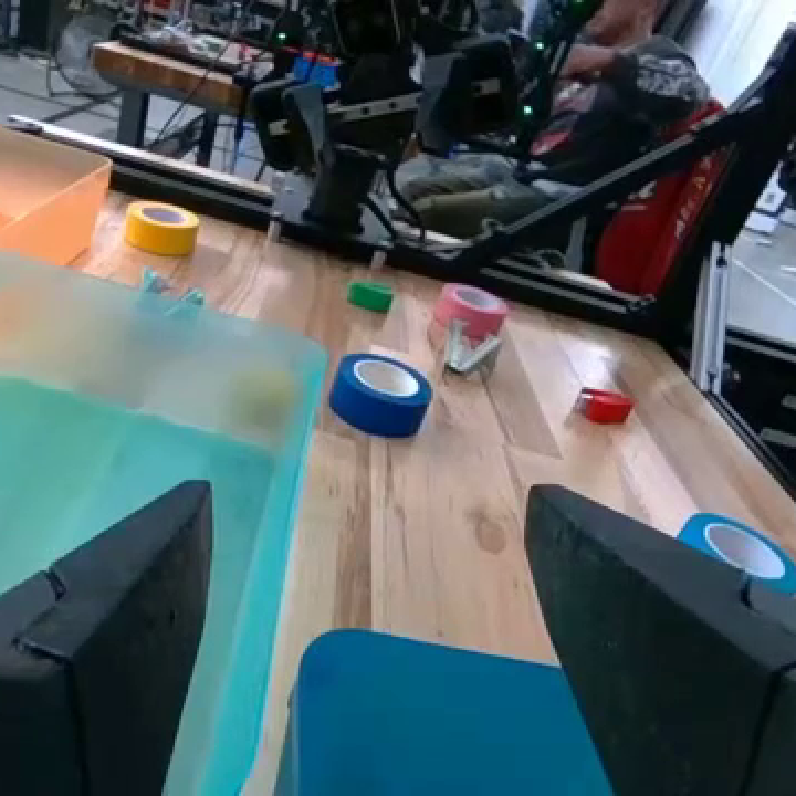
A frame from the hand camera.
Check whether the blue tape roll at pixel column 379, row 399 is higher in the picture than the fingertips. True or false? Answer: True
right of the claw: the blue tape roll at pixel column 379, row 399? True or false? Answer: True
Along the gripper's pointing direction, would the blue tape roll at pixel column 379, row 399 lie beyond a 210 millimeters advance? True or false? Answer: True
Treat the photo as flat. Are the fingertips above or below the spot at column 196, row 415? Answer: Below
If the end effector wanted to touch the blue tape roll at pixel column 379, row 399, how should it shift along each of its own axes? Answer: 29 millimeters to the right / 81 millimeters down / 289 millimeters forward
